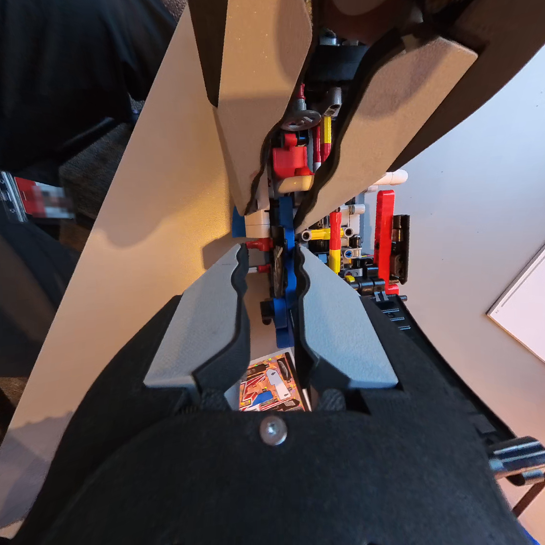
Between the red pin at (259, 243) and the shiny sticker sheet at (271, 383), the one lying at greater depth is the shiny sticker sheet.
